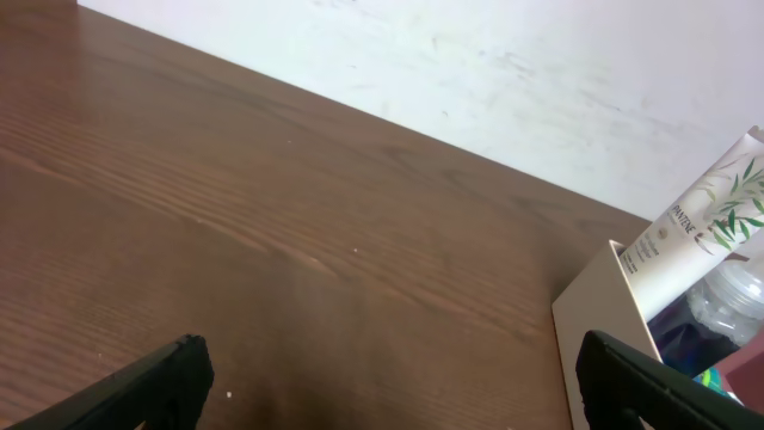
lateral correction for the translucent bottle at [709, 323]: right
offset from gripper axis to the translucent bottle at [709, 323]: 23cm right and 11cm down
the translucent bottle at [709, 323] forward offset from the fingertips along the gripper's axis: 14cm
